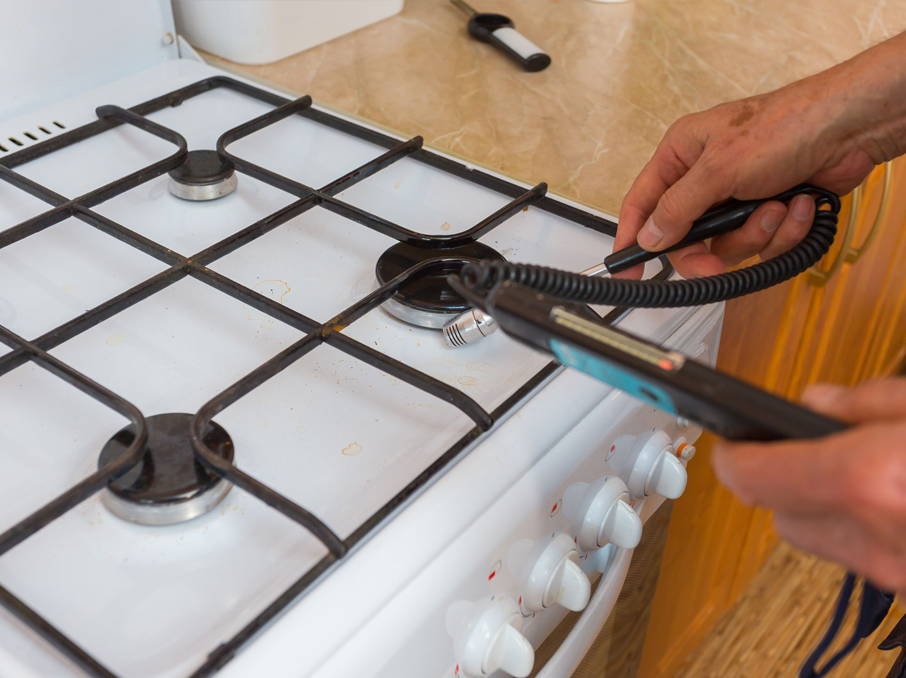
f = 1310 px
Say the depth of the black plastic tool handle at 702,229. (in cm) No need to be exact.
84 centimetres
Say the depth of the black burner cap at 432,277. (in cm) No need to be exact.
83 centimetres
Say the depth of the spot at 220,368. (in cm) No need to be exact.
78 centimetres
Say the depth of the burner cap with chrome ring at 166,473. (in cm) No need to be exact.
69 centimetres
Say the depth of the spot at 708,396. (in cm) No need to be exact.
58 centimetres
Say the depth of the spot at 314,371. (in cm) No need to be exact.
78 centimetres
